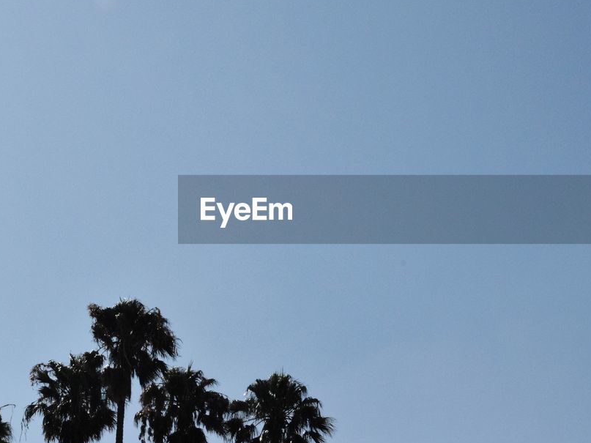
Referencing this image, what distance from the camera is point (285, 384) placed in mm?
48717

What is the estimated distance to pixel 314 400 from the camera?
4882 centimetres

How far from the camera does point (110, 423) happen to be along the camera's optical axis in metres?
48.8

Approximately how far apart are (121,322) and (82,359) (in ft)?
8.49

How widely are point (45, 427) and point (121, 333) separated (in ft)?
18.4

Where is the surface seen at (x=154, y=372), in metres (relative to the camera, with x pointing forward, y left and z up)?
(48.85, 6.79, -7.25)

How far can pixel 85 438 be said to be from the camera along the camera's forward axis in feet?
158

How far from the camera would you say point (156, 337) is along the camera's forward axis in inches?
1940

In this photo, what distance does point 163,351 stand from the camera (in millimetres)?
49491

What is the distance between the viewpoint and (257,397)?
48693mm

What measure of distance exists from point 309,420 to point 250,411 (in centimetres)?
288

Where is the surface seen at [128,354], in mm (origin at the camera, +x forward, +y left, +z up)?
(48715, 7996, -6387)

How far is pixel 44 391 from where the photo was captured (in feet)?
160

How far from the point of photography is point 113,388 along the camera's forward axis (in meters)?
48.1

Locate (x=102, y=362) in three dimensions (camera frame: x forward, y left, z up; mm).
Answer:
(49031, 9313, -6812)

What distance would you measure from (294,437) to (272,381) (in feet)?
9.52
